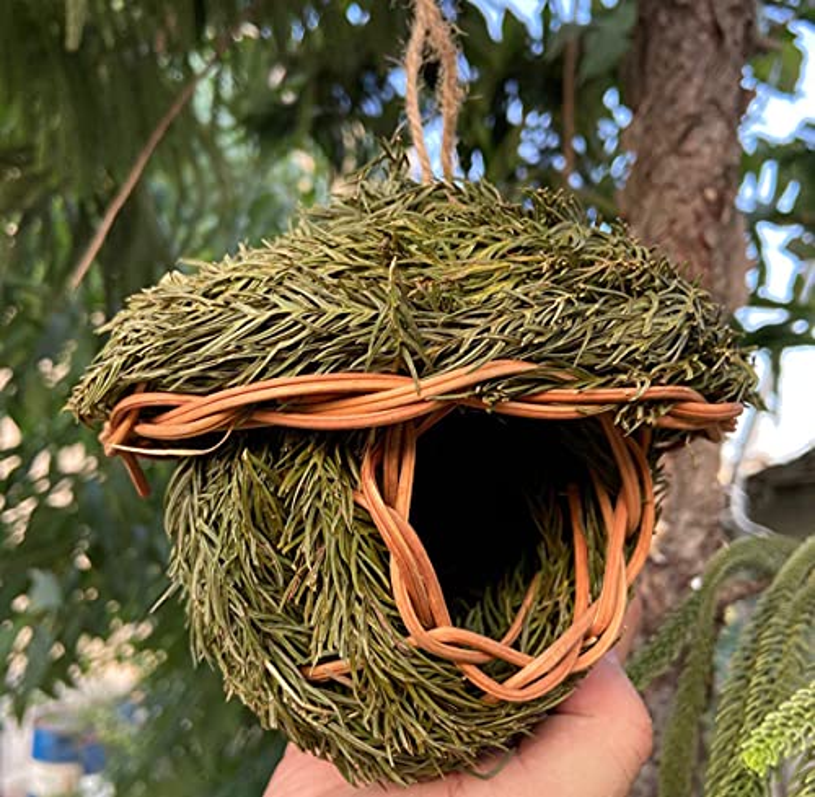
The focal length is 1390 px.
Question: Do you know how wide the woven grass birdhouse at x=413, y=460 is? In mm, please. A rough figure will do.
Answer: 128

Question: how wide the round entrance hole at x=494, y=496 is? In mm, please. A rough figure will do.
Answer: 48

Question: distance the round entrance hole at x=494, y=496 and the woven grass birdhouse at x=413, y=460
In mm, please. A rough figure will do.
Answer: 73

